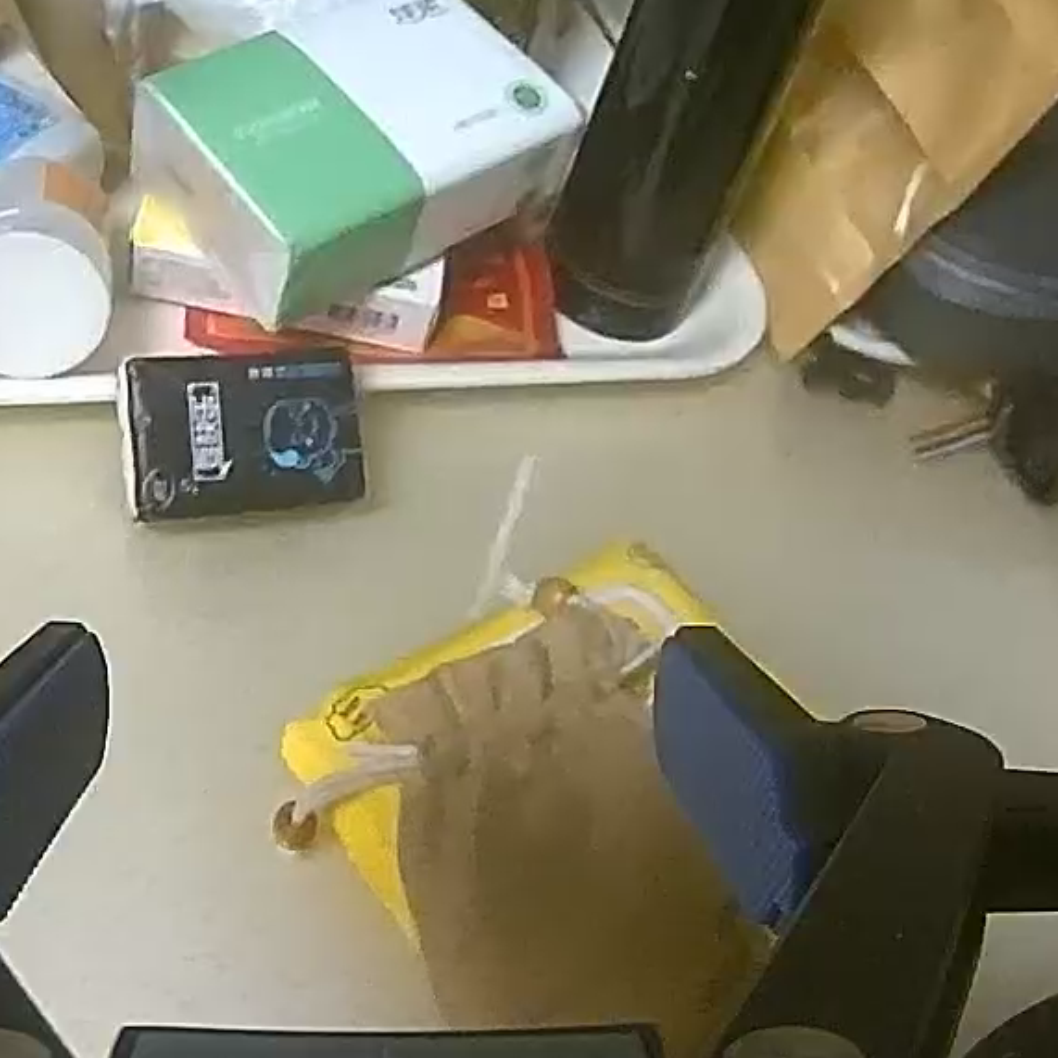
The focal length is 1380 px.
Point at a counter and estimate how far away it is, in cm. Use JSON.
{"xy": [768, 458], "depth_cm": 50.9}
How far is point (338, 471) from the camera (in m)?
0.429
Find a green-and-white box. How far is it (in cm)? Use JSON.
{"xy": [341, 162], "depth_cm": 44.1}
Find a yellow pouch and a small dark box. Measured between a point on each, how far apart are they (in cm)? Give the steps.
Yellow pouch: at (358, 775), depth: about 33.6 cm
Small dark box: at (239, 440), depth: about 42.0 cm
Offset in the image plane: about 8.8 cm
Depth offset = 42.0 - 33.6 = 8.4 cm
Straight-line distance = sqrt(offset in the image plane^2 + depth offset^2) = sqrt(8.8^2 + 8.4^2) = 12.2 cm
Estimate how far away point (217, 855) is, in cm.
35.0
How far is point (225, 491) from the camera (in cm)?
41.7
